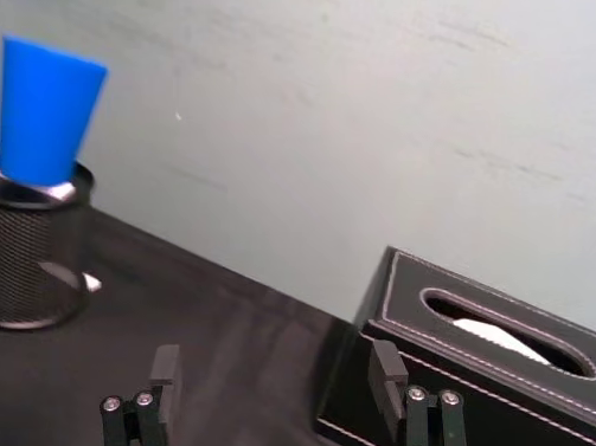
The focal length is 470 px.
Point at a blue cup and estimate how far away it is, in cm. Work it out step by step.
Location: (50, 86)
Edge pixels: (16, 181), (56, 51)
Span in pixels = √((56 - 16)² + (181 - 51)²) = 136 px
Real span ≈ 8.4 cm
Distance from the camera = focal length × real span / span in pixels = 470 × 8.4 / 136 = 29.0 cm
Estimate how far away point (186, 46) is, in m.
0.713
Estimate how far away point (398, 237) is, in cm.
69.3
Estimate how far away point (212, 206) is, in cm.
78.2
